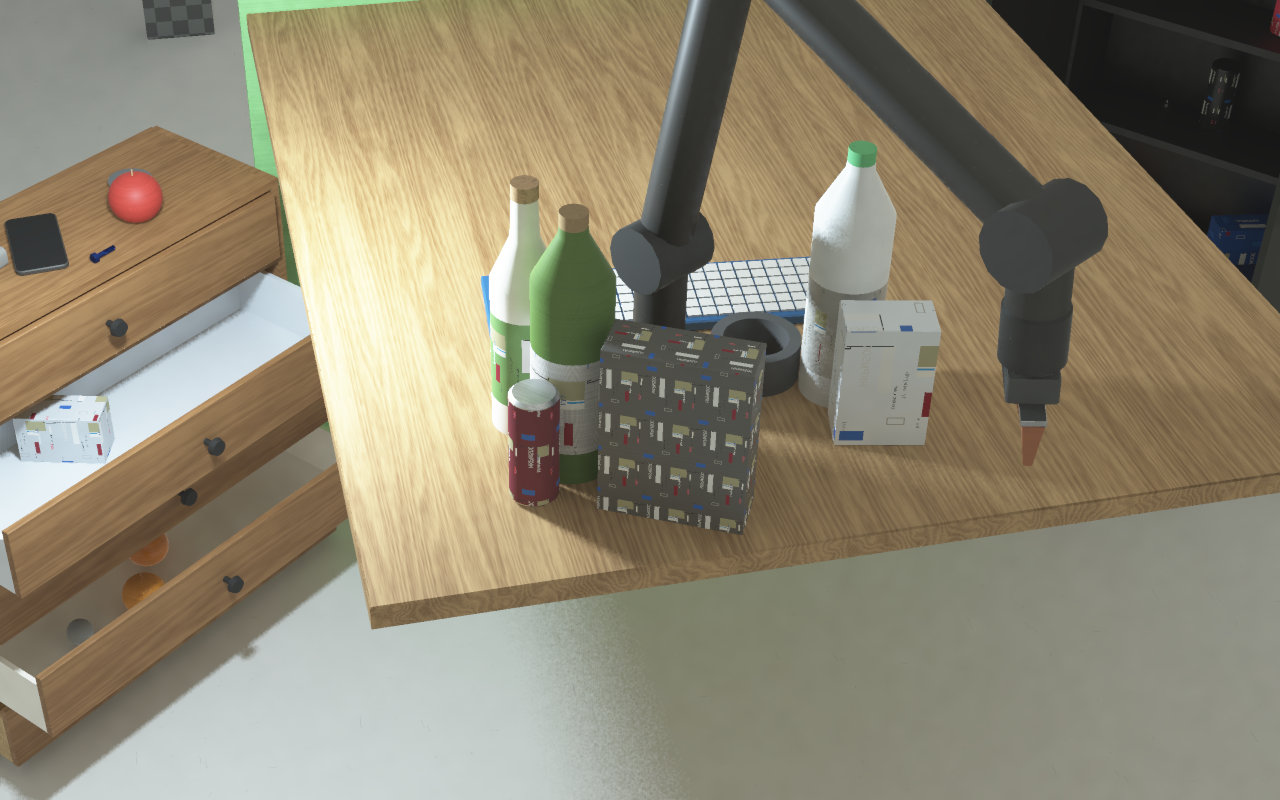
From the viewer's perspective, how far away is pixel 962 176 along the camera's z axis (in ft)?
5.390

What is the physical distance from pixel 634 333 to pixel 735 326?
328 mm

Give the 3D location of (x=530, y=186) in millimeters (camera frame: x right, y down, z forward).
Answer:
(-112, -218, 1933)

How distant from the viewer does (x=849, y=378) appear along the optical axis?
2.039 metres

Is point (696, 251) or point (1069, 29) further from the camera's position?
point (1069, 29)

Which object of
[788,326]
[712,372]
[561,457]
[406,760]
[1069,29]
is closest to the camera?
[712,372]

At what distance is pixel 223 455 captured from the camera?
2810 millimetres

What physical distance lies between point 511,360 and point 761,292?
0.410 meters

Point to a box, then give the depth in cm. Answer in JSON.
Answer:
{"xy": [679, 425], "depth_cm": 190.2}

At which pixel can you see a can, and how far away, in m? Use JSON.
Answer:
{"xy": [534, 442], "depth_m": 1.936}

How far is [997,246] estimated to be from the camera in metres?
1.626

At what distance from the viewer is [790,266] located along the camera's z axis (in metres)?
2.359

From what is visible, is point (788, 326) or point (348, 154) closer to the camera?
point (788, 326)

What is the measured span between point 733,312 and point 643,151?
43.1 centimetres

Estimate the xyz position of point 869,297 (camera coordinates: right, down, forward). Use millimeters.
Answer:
(250, -112, 2064)

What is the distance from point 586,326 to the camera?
1.908 m

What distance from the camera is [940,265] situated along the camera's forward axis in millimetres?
2402

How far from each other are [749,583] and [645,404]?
1.406 m

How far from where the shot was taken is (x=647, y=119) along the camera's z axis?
2694 millimetres
